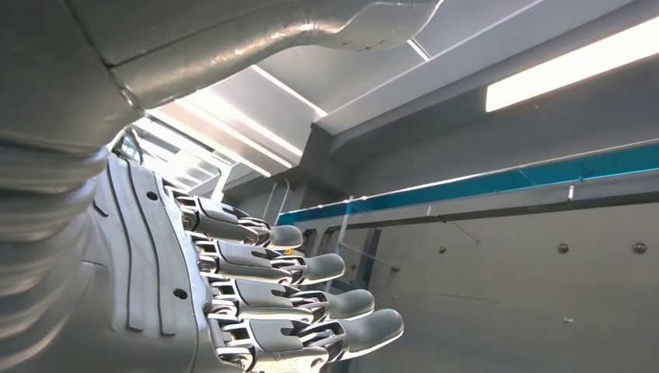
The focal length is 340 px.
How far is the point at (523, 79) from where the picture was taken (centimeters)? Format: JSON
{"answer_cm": 180}
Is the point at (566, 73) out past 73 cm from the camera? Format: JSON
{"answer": true}
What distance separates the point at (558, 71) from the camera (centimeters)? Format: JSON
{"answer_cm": 167}
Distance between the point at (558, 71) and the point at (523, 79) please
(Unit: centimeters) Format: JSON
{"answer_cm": 17}
